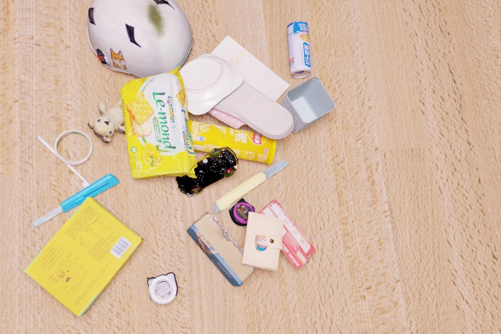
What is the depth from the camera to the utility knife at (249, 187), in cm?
102.3
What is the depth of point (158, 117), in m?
0.933
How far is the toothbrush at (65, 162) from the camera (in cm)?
100.9
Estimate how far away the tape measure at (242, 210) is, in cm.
99.8
